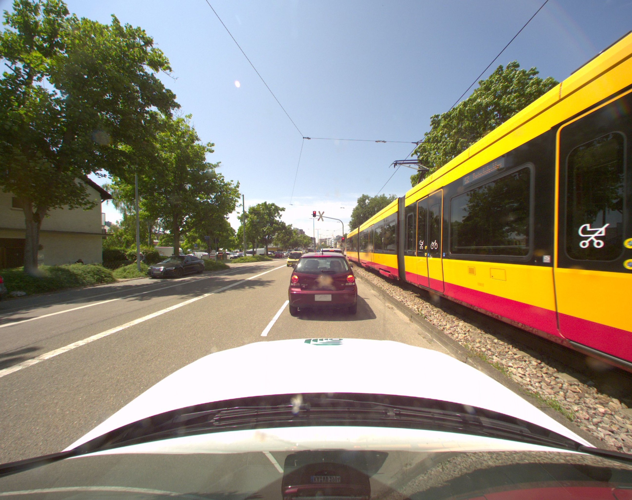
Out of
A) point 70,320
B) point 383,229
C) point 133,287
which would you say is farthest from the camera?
point 133,287

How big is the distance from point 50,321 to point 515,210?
31.7 ft

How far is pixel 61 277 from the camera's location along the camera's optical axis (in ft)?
36.2

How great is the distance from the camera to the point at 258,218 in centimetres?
4338

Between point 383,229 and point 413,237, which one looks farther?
point 383,229

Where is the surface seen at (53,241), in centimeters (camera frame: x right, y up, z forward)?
(-1931, 51, 1710)

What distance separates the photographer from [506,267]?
3.44 metres

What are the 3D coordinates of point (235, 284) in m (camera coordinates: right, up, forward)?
(-3.87, -1.61, 10.81)

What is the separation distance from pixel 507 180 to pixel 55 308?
38.6 ft

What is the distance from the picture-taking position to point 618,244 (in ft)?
6.86

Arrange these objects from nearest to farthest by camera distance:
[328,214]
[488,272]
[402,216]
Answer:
[488,272] < [402,216] < [328,214]

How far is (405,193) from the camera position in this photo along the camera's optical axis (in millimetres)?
7826

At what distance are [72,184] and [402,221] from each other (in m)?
14.2

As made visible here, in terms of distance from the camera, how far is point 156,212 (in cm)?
1900

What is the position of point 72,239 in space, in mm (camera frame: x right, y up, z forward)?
(-19121, 670, 18255)

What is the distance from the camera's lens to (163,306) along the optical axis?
6511 mm

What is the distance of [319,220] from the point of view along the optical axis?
98.5ft

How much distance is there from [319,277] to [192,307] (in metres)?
3.81

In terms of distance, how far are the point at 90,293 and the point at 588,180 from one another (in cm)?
1482

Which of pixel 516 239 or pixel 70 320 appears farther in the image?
pixel 70 320

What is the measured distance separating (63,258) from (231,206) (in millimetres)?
12963

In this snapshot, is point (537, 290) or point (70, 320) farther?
point (70, 320)

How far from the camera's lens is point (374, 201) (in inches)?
2721
